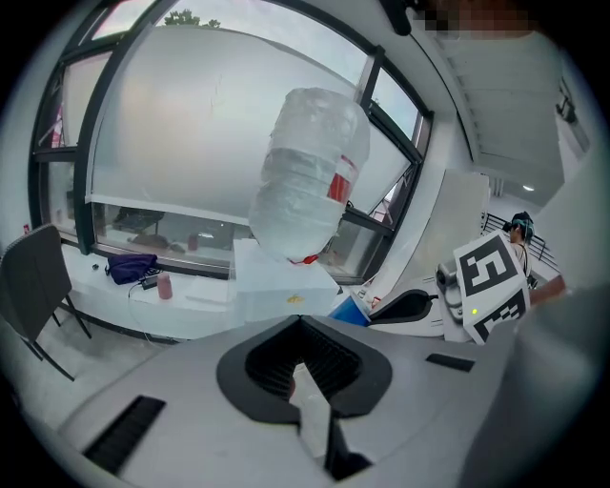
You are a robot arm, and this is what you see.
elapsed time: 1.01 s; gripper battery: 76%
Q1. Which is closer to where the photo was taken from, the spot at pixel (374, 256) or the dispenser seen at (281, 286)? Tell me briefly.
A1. Looks like the dispenser seen at (281, 286).

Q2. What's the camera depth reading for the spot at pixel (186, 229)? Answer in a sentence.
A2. The spot at pixel (186, 229) sits about 77.0 centimetres away.

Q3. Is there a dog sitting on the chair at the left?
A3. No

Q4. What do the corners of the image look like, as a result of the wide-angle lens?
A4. Dark, nearly black

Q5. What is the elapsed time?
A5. 1.01 s

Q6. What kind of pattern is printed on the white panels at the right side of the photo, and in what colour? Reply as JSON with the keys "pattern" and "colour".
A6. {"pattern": "blocky square marker", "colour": "black"}

